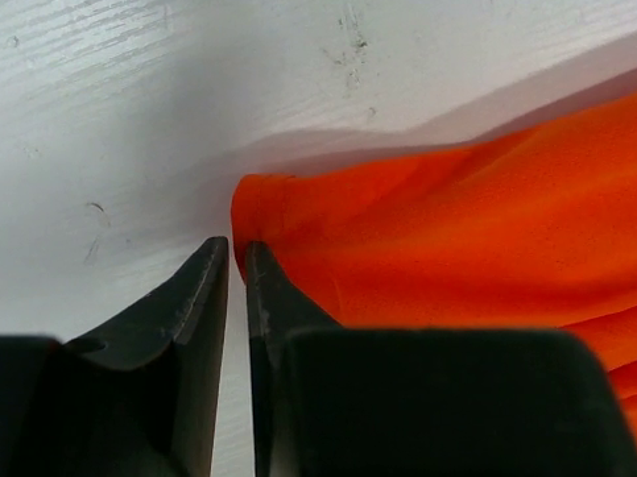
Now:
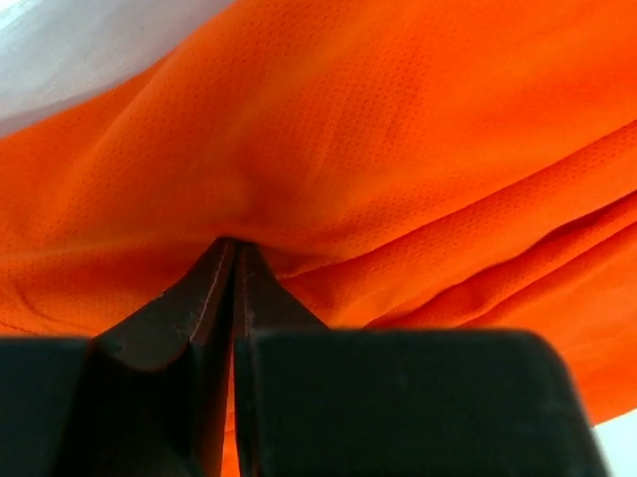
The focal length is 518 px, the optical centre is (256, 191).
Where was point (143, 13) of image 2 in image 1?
[508, 96]
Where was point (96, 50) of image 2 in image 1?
[468, 112]
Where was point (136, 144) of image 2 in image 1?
[481, 183]
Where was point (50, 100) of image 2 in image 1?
[421, 138]
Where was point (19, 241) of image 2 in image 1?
[362, 236]
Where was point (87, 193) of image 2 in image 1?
[430, 211]
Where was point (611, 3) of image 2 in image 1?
out of view
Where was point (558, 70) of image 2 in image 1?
out of view
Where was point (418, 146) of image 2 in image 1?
out of view
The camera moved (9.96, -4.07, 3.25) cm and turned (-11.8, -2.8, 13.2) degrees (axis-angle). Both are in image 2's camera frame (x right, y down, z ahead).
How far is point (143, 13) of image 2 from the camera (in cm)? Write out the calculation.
In image 1: (508, 96)
Lens distortion: small
With the camera's turn undone = (508, 96) rotated by (11.8, 2.8, -13.2) degrees = (516, -89)
Disparity in x = 516 - 143 = 373 px
Pixels from centre = 516 - 256 = 260 px
Depth = (focal length * move right - pixels from centre * move ahead) / disparity = (518 * 9.96 - 260 * 3.25) / 373 = (5159.28 - 845) / 373 = 4314.28 / 373 = 11.6 cm
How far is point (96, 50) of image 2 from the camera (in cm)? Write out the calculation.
In image 1: (468, 112)
Lens distortion: small
With the camera's turn undone = (468, 112) rotated by (11.8, 2.8, -13.2) degrees = (474, -60)
Disparity in x = 474 - 96 = 378 px
Pixels from centre = 474 - 256 = 218 px
Depth = (focal length * move right - pixels from centre * move ahead) / disparity = (518 * 9.96 - 218 * 3.25) / 378 = (5159.28 - 708.5) / 378 = 4450.78 / 378 = 11.8 cm
